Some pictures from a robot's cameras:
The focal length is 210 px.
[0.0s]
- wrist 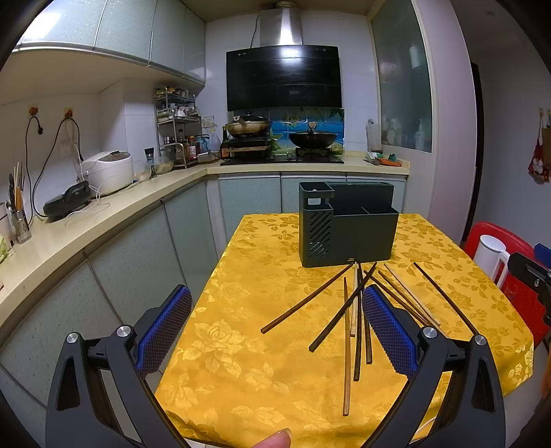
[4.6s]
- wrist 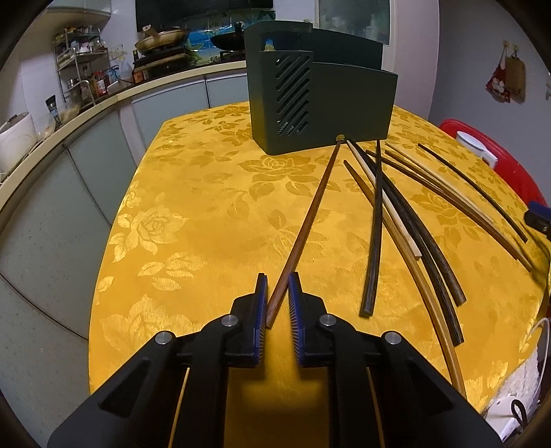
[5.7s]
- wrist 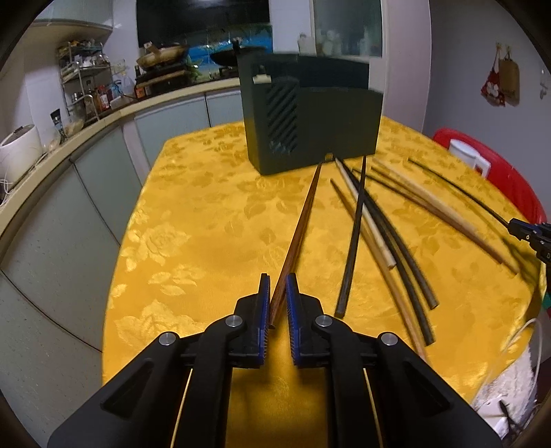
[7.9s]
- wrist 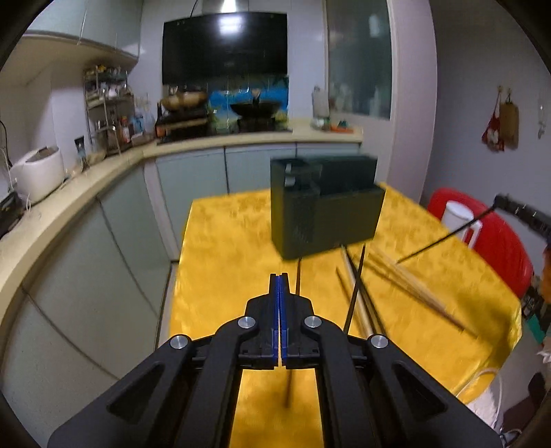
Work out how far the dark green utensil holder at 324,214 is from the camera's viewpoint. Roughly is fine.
34cm
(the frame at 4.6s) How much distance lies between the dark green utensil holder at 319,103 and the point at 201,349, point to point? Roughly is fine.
26cm
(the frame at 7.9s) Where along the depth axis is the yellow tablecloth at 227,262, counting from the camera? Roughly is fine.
37cm
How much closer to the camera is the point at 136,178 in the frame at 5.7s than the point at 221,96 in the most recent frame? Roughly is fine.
33cm
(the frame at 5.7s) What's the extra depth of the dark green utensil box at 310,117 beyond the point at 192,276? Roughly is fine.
7cm
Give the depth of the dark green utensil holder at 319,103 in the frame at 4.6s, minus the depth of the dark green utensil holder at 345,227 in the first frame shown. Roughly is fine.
-18cm
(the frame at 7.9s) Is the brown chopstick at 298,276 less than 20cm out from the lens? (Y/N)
N
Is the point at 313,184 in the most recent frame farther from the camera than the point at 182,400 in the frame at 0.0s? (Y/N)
Y
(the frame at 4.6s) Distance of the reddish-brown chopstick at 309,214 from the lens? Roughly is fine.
18cm
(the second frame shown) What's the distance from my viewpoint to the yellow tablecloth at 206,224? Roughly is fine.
17cm
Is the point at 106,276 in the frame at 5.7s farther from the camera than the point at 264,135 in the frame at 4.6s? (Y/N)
Y
